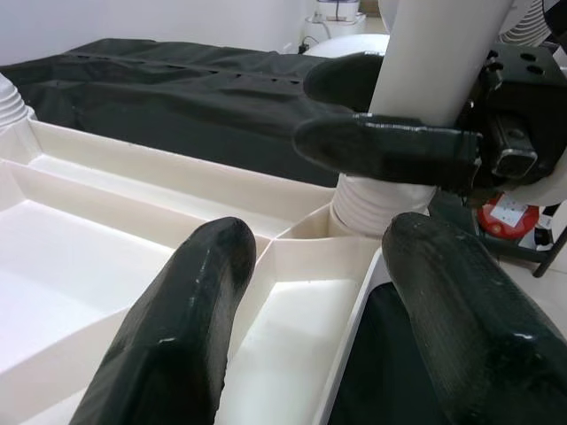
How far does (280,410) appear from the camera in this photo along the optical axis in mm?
152

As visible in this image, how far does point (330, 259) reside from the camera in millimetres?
201

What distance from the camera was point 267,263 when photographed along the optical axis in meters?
0.20

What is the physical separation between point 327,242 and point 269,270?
0.04m

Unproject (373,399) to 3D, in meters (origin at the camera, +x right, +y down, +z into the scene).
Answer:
(0.041, 0.090, 0.170)

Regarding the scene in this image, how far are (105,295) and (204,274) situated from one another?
0.17 meters

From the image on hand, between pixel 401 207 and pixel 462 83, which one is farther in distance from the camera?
pixel 401 207

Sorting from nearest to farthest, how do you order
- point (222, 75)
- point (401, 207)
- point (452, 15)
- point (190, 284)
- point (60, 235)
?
1. point (190, 284)
2. point (452, 15)
3. point (401, 207)
4. point (60, 235)
5. point (222, 75)

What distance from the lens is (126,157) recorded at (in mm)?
282

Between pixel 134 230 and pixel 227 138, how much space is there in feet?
0.54

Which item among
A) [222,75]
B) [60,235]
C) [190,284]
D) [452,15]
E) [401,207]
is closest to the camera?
[190,284]

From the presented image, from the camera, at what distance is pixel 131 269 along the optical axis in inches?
8.72

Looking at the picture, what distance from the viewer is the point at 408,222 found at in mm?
90

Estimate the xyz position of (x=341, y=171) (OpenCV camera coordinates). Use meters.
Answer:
(0.023, -0.016, 0.149)

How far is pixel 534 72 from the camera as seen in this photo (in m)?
0.13

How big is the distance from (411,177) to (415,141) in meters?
0.01

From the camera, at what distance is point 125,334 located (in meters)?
0.06

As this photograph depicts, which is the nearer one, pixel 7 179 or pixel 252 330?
pixel 252 330

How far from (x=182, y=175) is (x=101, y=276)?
92 millimetres

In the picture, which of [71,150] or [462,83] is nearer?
[462,83]

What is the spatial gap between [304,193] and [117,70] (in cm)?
44.7

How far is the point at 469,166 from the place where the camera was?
0.13 m

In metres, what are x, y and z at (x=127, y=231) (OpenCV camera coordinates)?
(-0.108, 0.014, 0.243)
